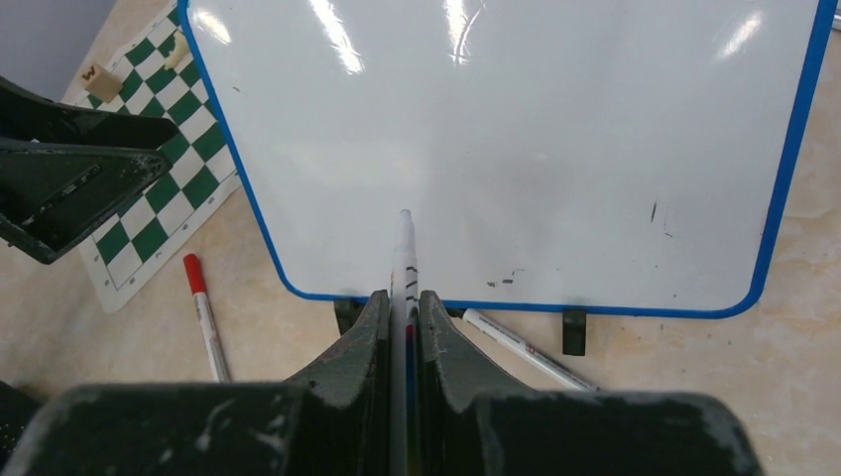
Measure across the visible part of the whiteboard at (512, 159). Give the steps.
Actual span ≈ 29.3 cm
Endpoints: (235, 159), (795, 159)
Span in pixels = 795 - 235 = 560 px
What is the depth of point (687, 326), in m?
0.255
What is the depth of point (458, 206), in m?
0.242
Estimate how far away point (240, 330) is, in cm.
35.9
